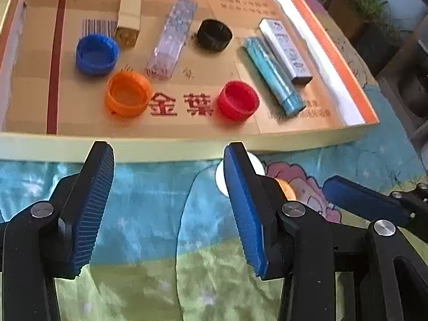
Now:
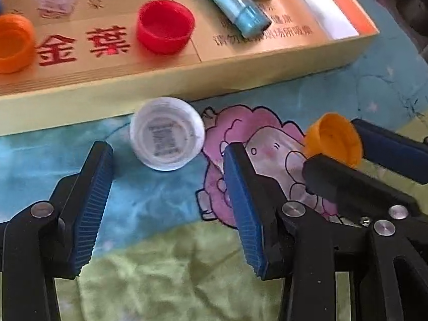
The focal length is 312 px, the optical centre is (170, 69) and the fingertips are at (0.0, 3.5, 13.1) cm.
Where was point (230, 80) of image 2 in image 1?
[277, 146]
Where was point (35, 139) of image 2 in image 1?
[151, 168]
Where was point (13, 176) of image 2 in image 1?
[137, 192]
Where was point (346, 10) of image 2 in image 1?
[356, 101]
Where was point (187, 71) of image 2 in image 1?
[252, 136]
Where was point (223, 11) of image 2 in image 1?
[274, 94]
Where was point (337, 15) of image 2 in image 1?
[350, 103]
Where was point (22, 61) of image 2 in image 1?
[139, 110]
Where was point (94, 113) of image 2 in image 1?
[191, 155]
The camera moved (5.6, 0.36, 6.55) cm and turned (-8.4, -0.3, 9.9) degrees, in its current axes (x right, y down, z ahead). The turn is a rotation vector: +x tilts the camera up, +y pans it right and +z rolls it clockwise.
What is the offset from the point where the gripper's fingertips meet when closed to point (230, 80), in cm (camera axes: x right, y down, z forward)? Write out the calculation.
In image 1: (277, 146)
Lens distortion: too large to triangulate
Depth by eye: about 14.2 cm
Right of the camera = (x - centre x) * depth / focal length = (230 - 170) * 14.2 / 312 = 2.7 cm
Down from the camera = (y - centre y) * depth / focal length = (80 - 69) * 14.2 / 312 = 0.5 cm
From the fingertips = (right, down, depth) - fingertips = (2.7, 0.5, 14.2) - (0.0, 3.5, 13.1) = (2.7, -3.0, 1.1) cm
Between the fingers? no
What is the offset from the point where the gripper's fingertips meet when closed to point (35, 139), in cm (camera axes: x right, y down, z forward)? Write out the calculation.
In image 1: (151, 168)
Lens distortion: too large to triangulate
Depth by eye: about 12.5 cm
Right of the camera: about -5.9 cm
Down from the camera: about 3.1 cm
From the fingertips = (right, down, depth) - fingertips = (-5.9, 3.1, 12.5) - (0.0, 3.5, 13.1) = (-5.9, -0.4, -0.6) cm
Between the fingers? no
